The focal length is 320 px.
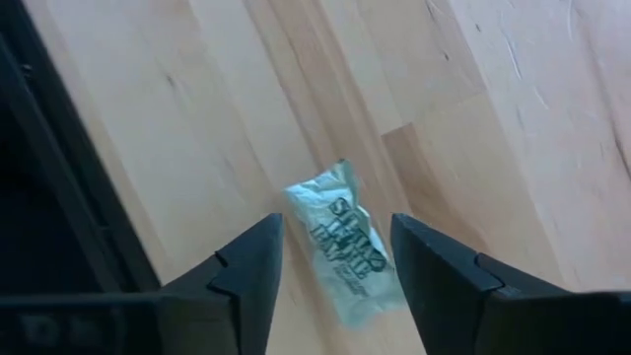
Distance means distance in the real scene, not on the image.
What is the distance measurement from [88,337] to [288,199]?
0.281 feet

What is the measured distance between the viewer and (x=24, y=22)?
0.117 m

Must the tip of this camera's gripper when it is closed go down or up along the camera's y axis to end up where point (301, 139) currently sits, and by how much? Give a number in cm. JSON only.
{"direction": "up", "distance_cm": 3.2}

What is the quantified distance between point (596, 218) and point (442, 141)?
66mm

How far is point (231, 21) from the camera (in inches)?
4.60

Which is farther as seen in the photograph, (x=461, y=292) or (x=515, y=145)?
(x=515, y=145)

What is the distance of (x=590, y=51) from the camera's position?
0.386 feet

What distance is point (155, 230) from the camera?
12.0 cm

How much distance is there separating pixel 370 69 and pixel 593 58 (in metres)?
0.083

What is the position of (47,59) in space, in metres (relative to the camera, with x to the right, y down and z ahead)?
(-0.098, -0.043, 0.118)

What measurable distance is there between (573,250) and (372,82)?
0.099 meters

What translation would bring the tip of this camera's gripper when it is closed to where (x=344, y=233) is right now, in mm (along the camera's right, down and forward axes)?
(1, 2, 8)

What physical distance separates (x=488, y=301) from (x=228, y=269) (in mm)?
51

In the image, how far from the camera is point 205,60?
0.117m

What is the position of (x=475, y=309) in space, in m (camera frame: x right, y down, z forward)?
(0.031, 0.025, 0.061)

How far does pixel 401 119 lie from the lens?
0.389 ft

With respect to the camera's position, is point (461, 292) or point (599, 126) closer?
point (461, 292)

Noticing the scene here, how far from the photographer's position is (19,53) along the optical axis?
0.385 feet

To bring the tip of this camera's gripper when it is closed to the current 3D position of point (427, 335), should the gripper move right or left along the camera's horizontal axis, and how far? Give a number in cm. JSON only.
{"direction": "right", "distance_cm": 1.9}

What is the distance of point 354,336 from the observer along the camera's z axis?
0.121 metres

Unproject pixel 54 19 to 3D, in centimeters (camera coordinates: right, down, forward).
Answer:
(-9.5, -5.7, 11.7)

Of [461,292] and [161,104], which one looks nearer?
[461,292]

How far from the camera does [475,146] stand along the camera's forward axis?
4.68 inches

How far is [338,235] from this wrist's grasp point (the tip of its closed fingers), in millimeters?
9

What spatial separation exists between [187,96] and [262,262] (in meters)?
0.072
